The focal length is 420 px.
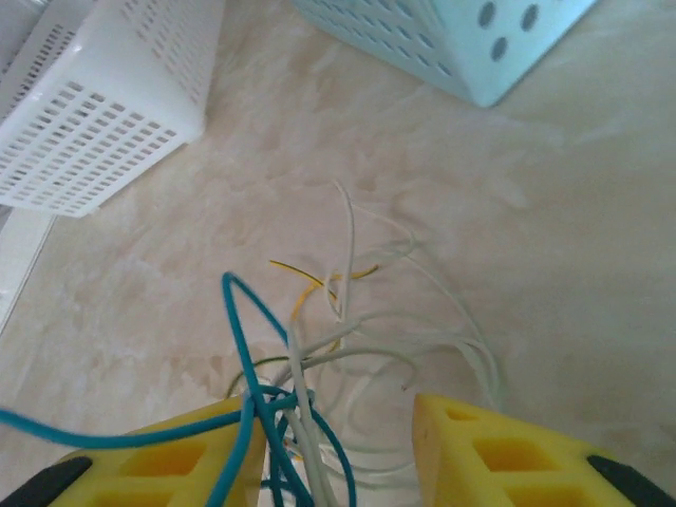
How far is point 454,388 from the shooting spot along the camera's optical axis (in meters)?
0.135

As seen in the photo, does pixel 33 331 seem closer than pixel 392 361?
No

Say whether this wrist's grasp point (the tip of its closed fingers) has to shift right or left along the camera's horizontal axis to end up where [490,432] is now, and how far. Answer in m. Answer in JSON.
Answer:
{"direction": "right", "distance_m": 0.026}

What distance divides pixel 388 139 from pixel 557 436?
16.0 cm

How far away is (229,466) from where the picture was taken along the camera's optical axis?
6.4 centimetres

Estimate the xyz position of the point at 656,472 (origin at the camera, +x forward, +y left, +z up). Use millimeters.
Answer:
(98, -76, -51)

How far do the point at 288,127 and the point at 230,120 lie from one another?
7.7cm

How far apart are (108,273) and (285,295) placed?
8.23 inches

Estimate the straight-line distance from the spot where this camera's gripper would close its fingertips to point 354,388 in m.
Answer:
0.065

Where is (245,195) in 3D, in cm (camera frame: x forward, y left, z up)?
(25.8, 5.8, 3.9)

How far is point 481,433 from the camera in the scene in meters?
0.072

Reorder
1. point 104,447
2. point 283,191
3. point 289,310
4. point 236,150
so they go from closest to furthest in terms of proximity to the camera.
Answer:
point 104,447 → point 289,310 → point 283,191 → point 236,150

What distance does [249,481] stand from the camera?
0.254 ft

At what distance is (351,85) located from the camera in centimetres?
24.2

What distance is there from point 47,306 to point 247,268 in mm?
276

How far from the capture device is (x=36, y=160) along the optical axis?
0.309 m

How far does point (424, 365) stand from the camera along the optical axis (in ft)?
0.472

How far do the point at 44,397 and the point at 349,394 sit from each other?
0.276 metres

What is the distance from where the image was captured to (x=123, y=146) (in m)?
0.322

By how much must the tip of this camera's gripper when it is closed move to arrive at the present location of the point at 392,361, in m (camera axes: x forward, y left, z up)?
(0.058, -0.019, -0.003)

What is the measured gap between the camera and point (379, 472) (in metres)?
0.137

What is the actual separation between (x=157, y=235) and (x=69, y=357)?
0.116 metres

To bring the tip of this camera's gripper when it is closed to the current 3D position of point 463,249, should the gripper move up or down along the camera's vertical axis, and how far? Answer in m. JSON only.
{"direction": "up", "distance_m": 0.038}

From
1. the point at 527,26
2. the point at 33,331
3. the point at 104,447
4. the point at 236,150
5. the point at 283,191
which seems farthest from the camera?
the point at 33,331

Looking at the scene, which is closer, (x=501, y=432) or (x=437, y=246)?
(x=501, y=432)

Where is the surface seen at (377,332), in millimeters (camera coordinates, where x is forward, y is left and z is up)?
(161, -15, -29)
